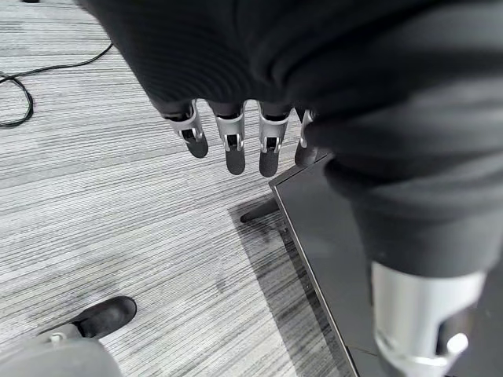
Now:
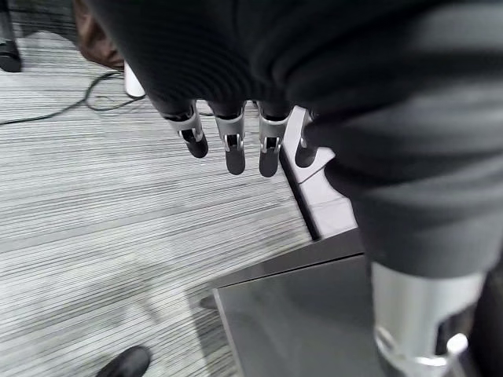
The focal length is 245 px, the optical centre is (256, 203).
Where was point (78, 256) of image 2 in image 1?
[140, 178]
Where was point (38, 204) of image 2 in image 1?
[99, 133]
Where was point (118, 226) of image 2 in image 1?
[167, 155]
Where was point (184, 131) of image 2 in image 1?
on the gripper
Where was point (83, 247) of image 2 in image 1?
[143, 171]
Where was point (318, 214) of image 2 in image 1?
hidden
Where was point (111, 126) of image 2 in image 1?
hidden
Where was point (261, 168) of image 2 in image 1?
on the gripper
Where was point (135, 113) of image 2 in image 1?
hidden
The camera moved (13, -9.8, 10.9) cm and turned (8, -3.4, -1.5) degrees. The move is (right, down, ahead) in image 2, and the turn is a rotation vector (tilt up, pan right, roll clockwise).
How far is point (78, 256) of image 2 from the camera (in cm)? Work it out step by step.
Same point in image 1: (140, 178)
Lens distortion: small
Corrected for the turn = (140, 178) rotated by (-8, 3.4, 1.5) degrees = (158, 210)
Parallax in x = 158 − 78 = 80 px
Pixels from centre = 158 − 256 = -98 px
Depth = (focal length × move right − pixels from centre × move ahead) ÷ parallax = (245 × 13 − (-98) × 10.9) ÷ 80 = (3185 − (-1068.2)) ÷ 80 = 4253.2 ÷ 80 = 53.2 cm
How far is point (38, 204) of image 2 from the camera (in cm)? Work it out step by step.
Same point in image 1: (99, 133)
Lens distortion: small
Corrected for the turn = (99, 133) rotated by (-8, 3.4, 1.5) degrees = (124, 167)
Parallax in x = 124 − 38 = 86 px
Pixels from centre = 124 − 256 = -132 px
Depth = (focal length × move right − pixels from centre × move ahead) ÷ parallax = (245 × 13 − (-132) × 10.9) ÷ 86 = (3185 − (-1438.8)) ÷ 86 = 4623.8 ÷ 86 = 53.8 cm
